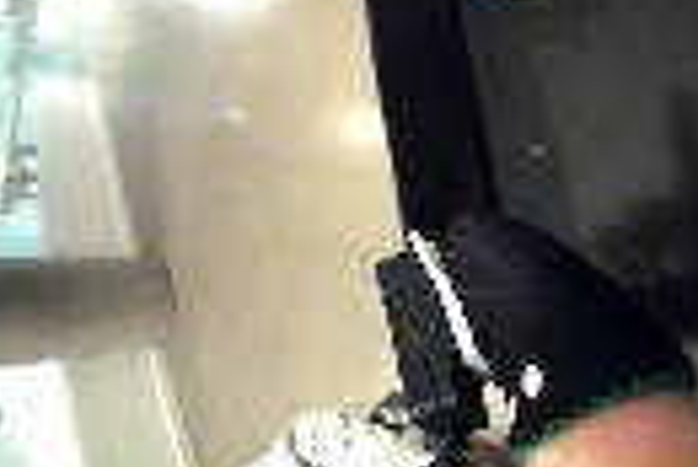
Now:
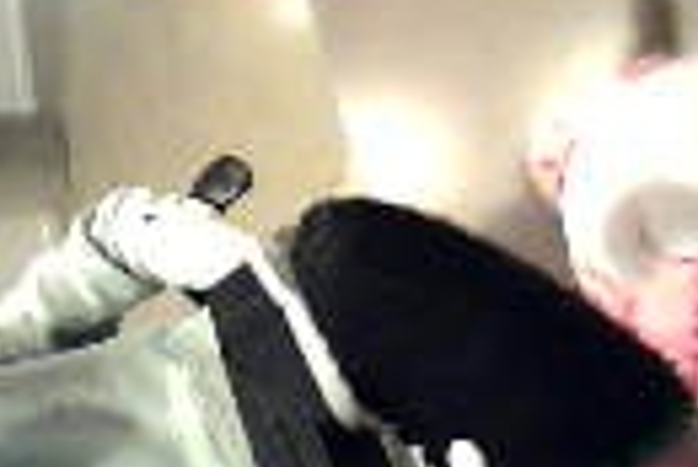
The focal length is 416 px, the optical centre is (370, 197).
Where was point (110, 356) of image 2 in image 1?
out of view
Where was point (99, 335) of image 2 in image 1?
out of view
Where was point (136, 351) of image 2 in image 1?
out of view
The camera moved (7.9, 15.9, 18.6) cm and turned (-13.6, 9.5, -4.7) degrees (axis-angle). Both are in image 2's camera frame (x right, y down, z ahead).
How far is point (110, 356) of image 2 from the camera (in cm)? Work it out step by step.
Same point in image 1: out of view, so can't triangulate
Estimated depth ≈ 34.8 cm
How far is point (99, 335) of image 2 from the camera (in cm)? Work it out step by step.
Same point in image 1: out of view, so can't triangulate
Estimated depth ≈ 37.2 cm
